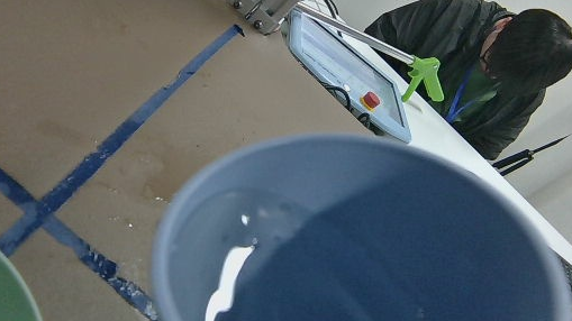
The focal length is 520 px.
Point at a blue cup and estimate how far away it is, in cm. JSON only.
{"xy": [259, 248], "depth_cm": 19.0}
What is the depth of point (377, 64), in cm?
121.3
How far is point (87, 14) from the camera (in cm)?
40.0
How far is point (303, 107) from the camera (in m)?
0.561
